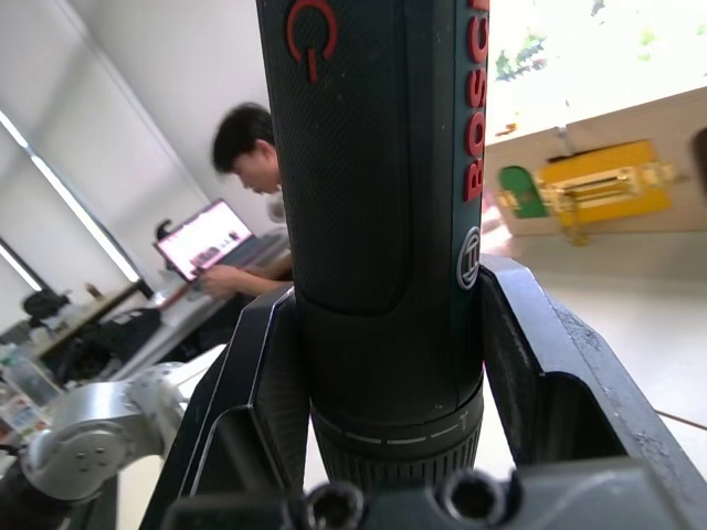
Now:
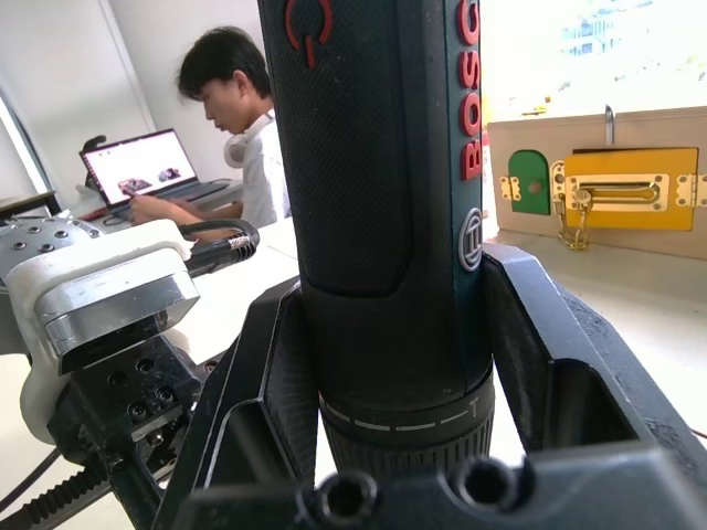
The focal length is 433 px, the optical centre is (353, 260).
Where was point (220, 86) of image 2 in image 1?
[247, 157]
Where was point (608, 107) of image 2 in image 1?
[559, 122]
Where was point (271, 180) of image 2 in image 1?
hidden
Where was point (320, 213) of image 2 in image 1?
on the gripper
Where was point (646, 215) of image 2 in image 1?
[627, 203]
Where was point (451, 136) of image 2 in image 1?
on the gripper
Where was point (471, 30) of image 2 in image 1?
on the gripper
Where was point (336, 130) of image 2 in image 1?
on the gripper
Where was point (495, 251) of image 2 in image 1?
on the gripper
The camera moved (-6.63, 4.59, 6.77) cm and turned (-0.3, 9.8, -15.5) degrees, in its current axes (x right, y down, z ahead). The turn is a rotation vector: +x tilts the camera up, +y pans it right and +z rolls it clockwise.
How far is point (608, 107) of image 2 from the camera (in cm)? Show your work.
Same point in image 1: (559, 122)
Lens distortion: small
With the camera's turn undone = (559, 122) rotated by (0.3, -9.8, 15.5) degrees = (502, 176)
Shift in x = 502 − 608 = -106 px
Pixels from centre = 502 − 353 = 149 px
Depth = (focal length × move right − pixels from centre × move ahead) ÷ shift = (433 × (-6.63) − 149 × 6.77) ÷ (-106) = (-2870.79 − 1008.73) ÷ (-106) = -3879.52 ÷ (-106) = 36.6 cm
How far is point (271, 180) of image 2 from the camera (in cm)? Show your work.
Same point in image 1: hidden, so can't triangulate
Estimated depth ≈ 93.8 cm
